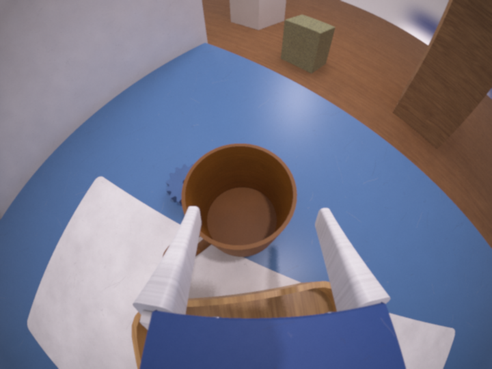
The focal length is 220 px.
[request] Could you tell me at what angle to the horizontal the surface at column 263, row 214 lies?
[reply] approx. 0°
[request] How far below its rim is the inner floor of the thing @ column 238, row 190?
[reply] approx. 3 inches
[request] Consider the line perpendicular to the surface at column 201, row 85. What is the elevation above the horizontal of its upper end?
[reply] approx. 90°
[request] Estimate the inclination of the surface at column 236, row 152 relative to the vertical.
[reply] approx. 3°
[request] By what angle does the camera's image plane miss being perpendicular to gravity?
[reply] approx. 26°
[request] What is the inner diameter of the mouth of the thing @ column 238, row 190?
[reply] approx. 3 inches
